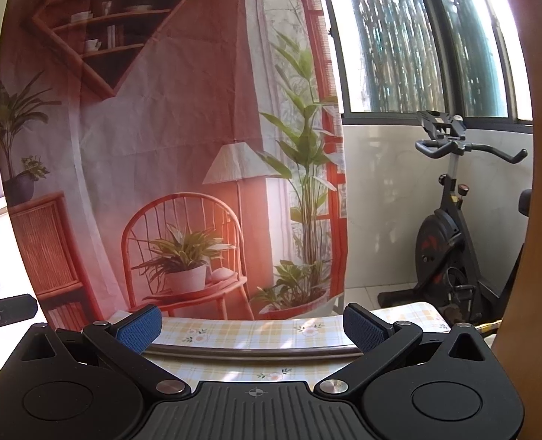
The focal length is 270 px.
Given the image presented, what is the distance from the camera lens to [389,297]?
1.470 m

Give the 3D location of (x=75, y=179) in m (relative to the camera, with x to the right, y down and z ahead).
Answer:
(-0.551, -0.126, 0.643)

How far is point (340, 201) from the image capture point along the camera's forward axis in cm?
115.3

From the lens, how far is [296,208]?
104.8 centimetres

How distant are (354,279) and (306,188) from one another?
83.8 cm

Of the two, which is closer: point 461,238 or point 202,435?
point 202,435

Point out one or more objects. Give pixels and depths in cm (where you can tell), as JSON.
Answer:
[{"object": "exercise bike", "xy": [451, 234], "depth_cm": 105.6}, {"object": "printed backdrop", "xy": [173, 148], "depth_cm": 77.6}, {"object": "windows", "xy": [396, 48]}, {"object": "metal rail", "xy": [251, 352], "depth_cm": 52.6}]

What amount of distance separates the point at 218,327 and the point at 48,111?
30.87 inches

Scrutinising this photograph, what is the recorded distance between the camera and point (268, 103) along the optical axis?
902 mm

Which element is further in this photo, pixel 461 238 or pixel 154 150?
pixel 461 238

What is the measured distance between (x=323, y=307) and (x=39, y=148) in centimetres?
126.5

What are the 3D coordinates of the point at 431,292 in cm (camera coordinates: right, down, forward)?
(83.9, 35.6, 122.8)

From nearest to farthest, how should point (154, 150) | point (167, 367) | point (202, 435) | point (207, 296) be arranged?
point (202, 435) → point (167, 367) → point (154, 150) → point (207, 296)

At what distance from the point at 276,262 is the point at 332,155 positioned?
0.486 meters

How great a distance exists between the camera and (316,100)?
1000mm

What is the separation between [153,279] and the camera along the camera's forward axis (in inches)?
32.46

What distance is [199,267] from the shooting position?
0.891m

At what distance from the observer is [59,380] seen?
44 mm
